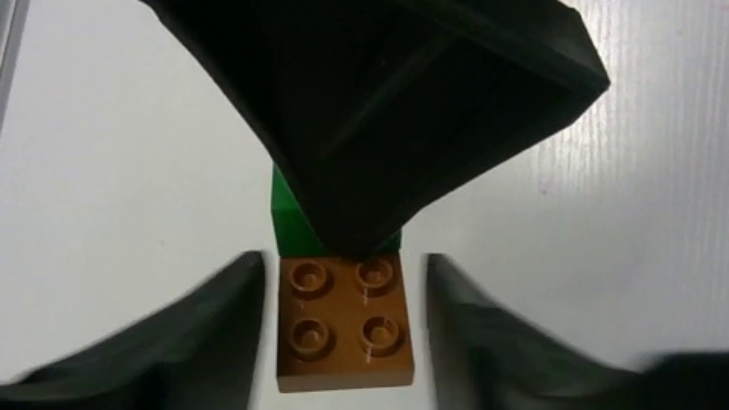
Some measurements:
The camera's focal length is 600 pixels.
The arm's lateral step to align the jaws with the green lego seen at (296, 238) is 1.1 centimetres to the left.
